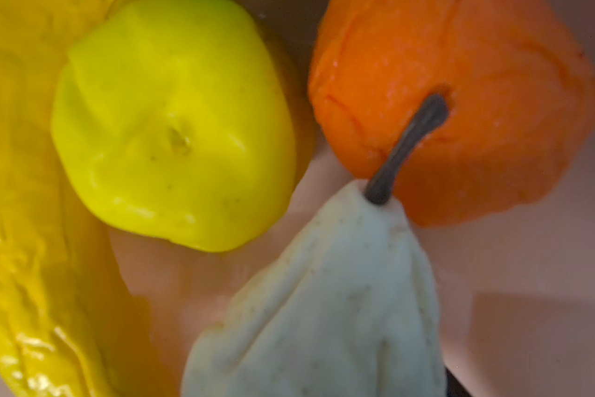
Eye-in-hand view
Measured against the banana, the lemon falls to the right in the image.
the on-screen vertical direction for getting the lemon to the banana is down
